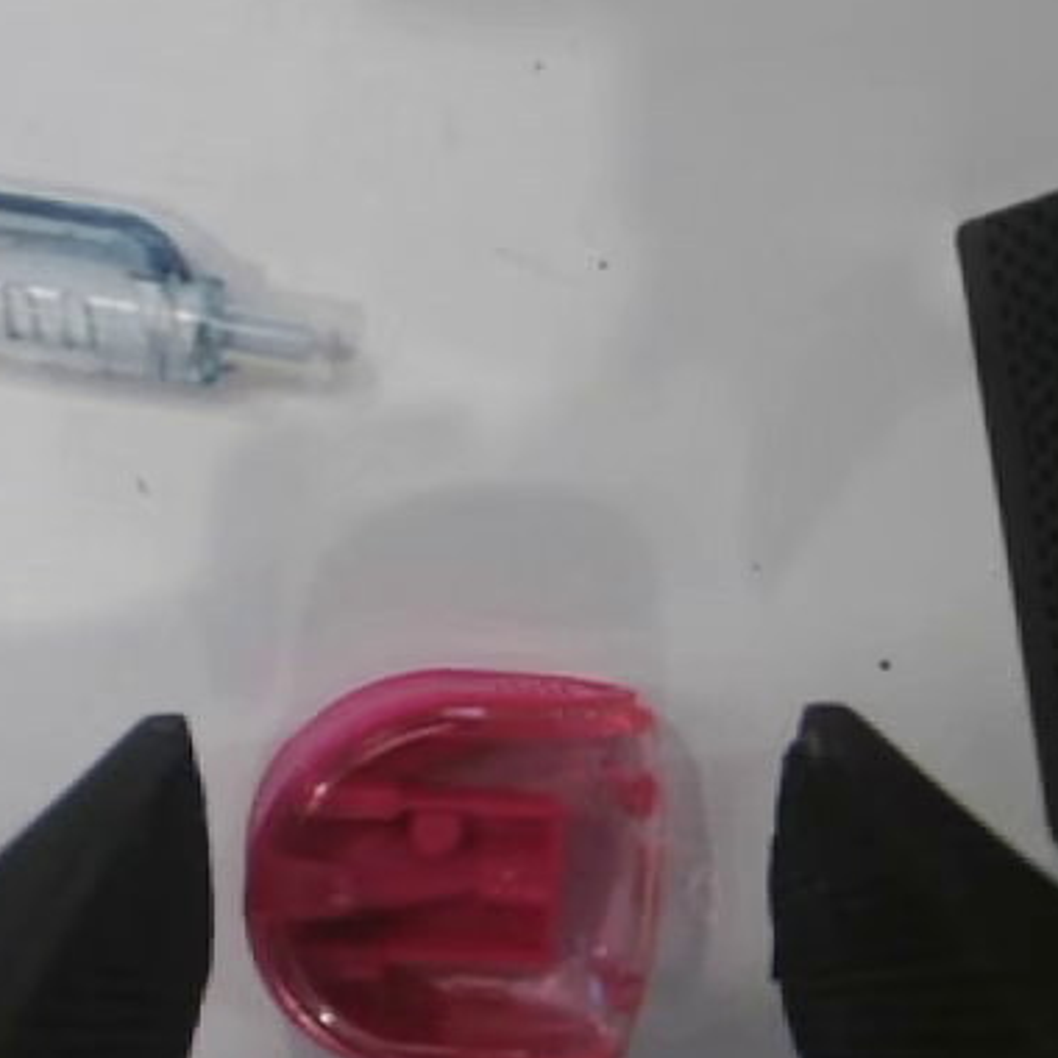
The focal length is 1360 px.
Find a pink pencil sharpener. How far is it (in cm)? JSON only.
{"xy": [455, 872], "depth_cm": 13.0}
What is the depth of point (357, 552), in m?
0.14
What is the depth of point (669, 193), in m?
0.15
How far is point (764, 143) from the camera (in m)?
0.15
